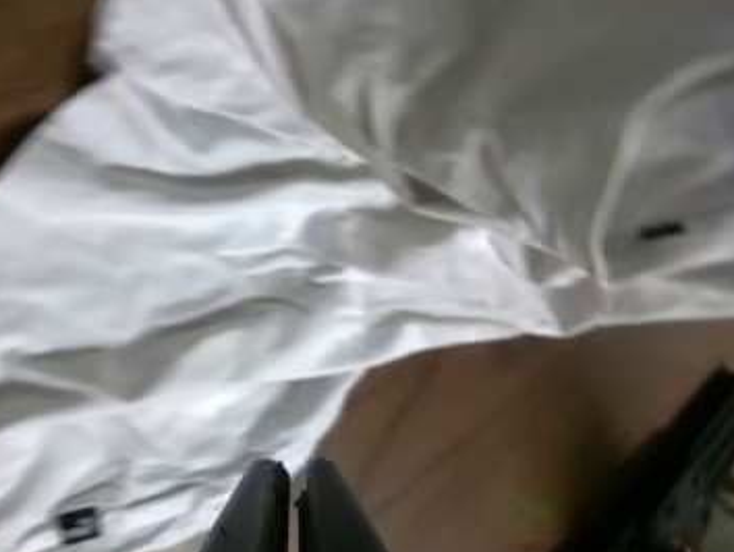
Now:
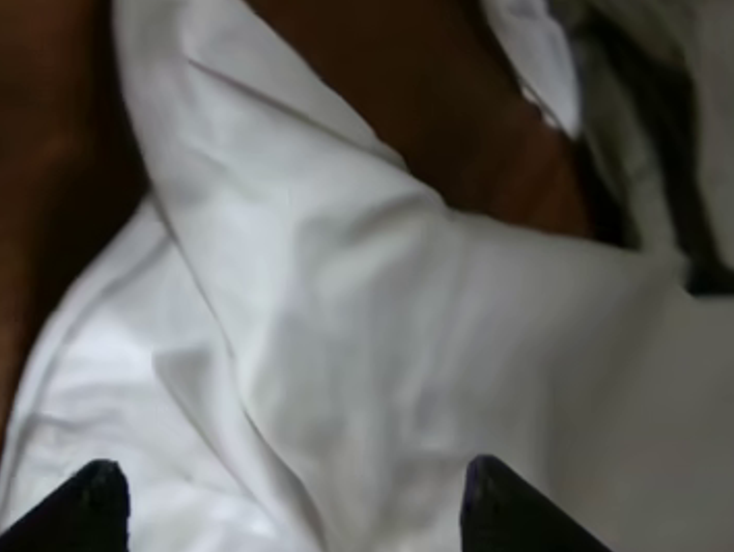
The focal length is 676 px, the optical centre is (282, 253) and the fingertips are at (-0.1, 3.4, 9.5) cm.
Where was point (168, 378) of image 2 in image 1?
out of view
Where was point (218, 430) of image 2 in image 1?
[240, 2]
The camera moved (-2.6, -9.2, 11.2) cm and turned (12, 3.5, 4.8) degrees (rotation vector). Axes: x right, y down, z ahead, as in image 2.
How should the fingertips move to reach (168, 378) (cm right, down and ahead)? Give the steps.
Same point in image 1: out of view, so can't triangulate
Estimated depth ≈ 19.3 cm
Right of the camera = (x − centre x) × depth ÷ focal length = (168 − 282) × 19.3 ÷ 676 = -3.3 cm
Down from the camera = (y − centre y) × depth ÷ focal length = (378 − 253) × 19.3 ÷ 676 = 3.6 cm
From the fingertips = (right, down, depth) − fingertips = (-3.3, 3.6, 19.3) − (-0.1, 3.4, 9.5) = (-3.2, 0.2, 9.8) cm
Between the fingers? no
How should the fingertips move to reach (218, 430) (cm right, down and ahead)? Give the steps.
Same point in image 1: (240, 2)
Lens distortion: small
Without the rotation = (240, 2) rotated by (-12, -3.5, -4.8) degrees = (187, 158)
Disparity in y = 158 − 430 = -272 px
Pixels from centre = 158 − 253 = -95 px
Depth = (focal length × move down − pixels from centre × move ahead) ÷ disparity = (676 × (-9.2) − (-95) × 11.2) ÷ (-272) = (-6219.2 − (-1064)) ÷ (-272) = -5155.2 ÷ (-272) = 19.0 cm
Right of the camera = (x − centre x) × depth ÷ focal length = (218 − 282) × 19.0 ÷ 676 = -1.8 cm
Down from the camera = (y − centre y) × depth ÷ focal length = (430 − 253) × 19.0 ÷ 676 = 5.0 cm
From the fingertips = (right, down, depth) − fingertips = (-1.8, 5.0, 19.0) − (-0.1, 3.4, 9.5) = (-1.7, 1.6, 9.5) cm
Between the fingers? no
